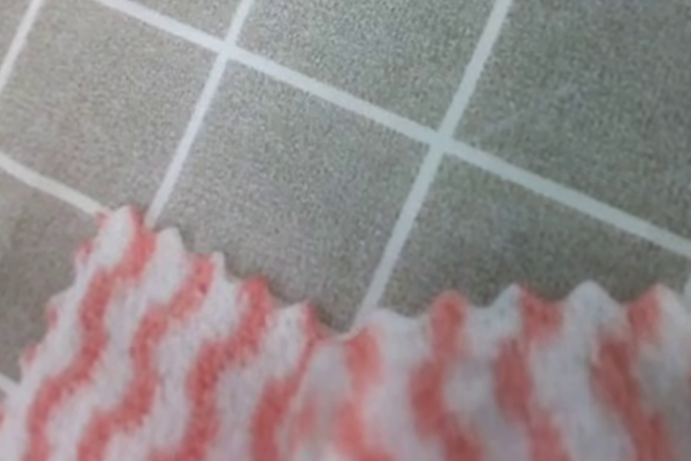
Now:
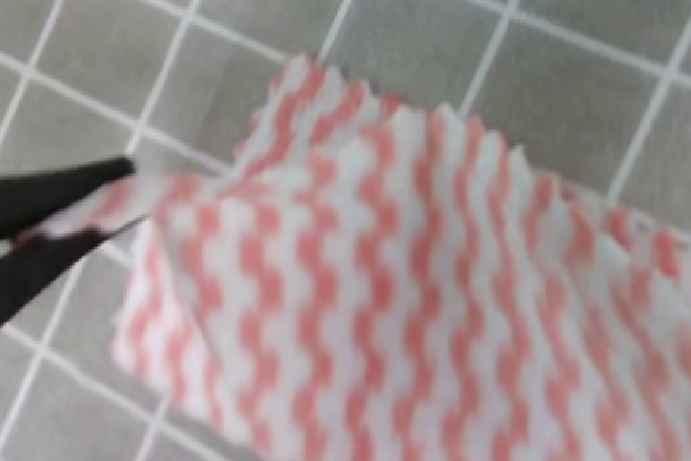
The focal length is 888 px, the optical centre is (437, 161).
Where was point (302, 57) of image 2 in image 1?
[125, 213]
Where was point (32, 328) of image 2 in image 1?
out of view
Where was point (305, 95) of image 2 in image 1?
[126, 273]
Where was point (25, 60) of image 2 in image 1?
out of view
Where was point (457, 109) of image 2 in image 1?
[359, 301]
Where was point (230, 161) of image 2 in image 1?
[16, 375]
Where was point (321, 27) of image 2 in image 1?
[155, 162]
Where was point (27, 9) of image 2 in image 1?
out of view
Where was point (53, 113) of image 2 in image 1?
out of view
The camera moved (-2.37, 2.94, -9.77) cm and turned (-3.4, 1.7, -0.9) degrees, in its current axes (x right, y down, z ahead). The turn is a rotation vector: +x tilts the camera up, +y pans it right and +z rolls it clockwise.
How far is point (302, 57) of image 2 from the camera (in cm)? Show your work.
Match in image 1: (125, 213)
Lens distortion: small
With the camera's turn undone = (125, 213) rotated by (3.4, -1.7, 0.9) degrees = (95, 155)
Disparity in x = 95 - 302 = -207 px
Pixels from centre = 95 - 437 = -342 px
Depth = (focal length × move right - pixels from centre × move ahead) / disparity = (888 × (-2.37) - (-342) × (-9.77)) / (-207) = (-2104.56 - 3341.34) / (-207) = -5445.9 / (-207) = 26.3 cm
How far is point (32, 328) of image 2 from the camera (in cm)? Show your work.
Match in image 1: out of view, so can't triangulate
Depth by eye ≈ 28.5 cm
